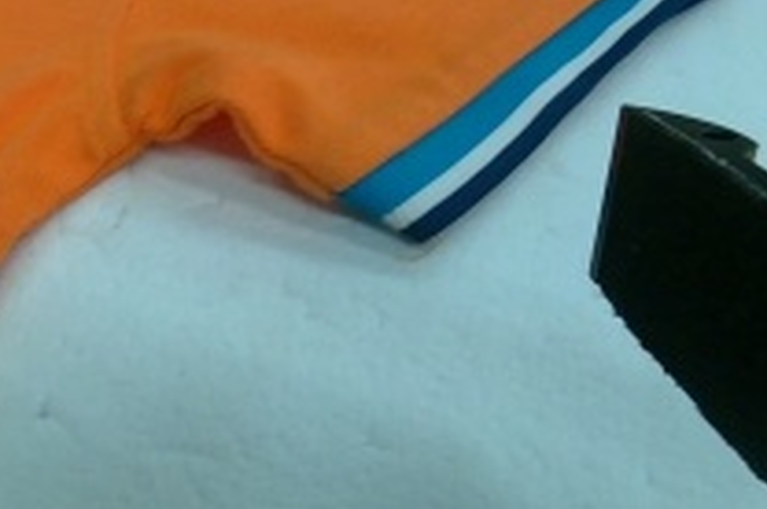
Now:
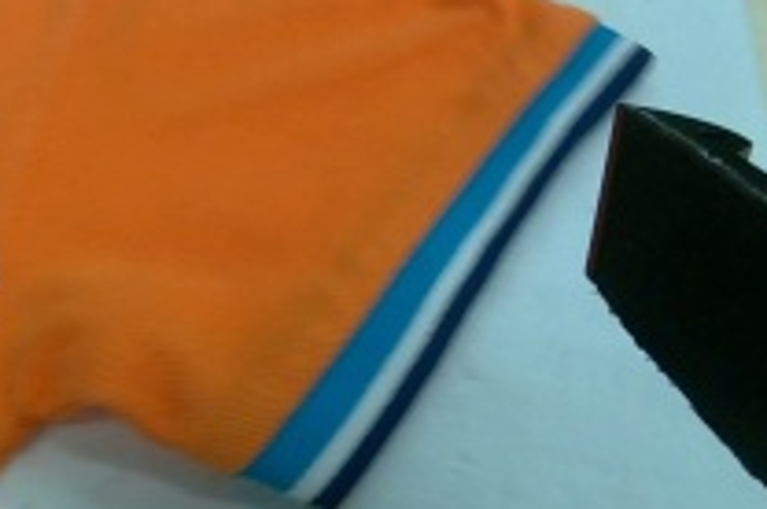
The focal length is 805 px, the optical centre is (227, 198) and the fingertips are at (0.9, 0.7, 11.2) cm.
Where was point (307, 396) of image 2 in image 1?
[413, 145]
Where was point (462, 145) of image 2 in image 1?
out of view
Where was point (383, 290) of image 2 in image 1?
[486, 86]
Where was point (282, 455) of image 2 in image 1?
[386, 185]
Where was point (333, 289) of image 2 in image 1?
[440, 76]
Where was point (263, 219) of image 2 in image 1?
[374, 24]
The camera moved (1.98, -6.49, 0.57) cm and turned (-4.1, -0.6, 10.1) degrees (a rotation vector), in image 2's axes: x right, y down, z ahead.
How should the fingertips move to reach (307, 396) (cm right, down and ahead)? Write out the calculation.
In image 1: (413, 145)
Lens distortion: small
Without the rotation = (413, 145) rotated by (4.1, 0.6, -10.1) degrees = (406, 54)
Disparity in y = 54 - 396 = -342 px
Pixels from centre = 54 - 198 = -144 px
Depth = (focal length * move down - pixels from centre * move ahead) / disparity = (805 * (-6.49) - (-144) * 0.57) / (-342) = (-5224.45 - (-82.08)) / (-342) = -5142.37 / (-342) = 15.0 cm
Right of the camera = (x - centre x) * depth / focal length = (307 - 227) * 15.0 / 805 = 1.5 cm
Down from the camera = (y - centre y) * depth / focal length = (396 - 198) * 15.0 / 805 = 3.7 cm
From the fingertips = (right, down, depth) - fingertips = (1.5, 3.7, 15.0) - (0.9, 0.7, 11.2) = (0.6, 3.0, 3.8) cm
Would the fingertips close on that exact spot? no
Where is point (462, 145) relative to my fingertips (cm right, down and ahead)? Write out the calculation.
In image 1: out of view, so can't triangulate
Estimated depth: about 18.8 cm
Right of the camera = (x - centre x) * depth / focal length = (462 - 227) * 18.8 / 805 = 5.5 cm
Down from the camera = (y - centre y) * depth / focal length = (145 - 198) * 18.8 / 805 = -1.2 cm
From the fingertips = (right, down, depth) - fingertips = (5.5, -1.2, 18.8) - (0.9, 0.7, 11.2) = (4.6, -1.9, 7.6) cm
Would the fingertips close on that exact spot? no
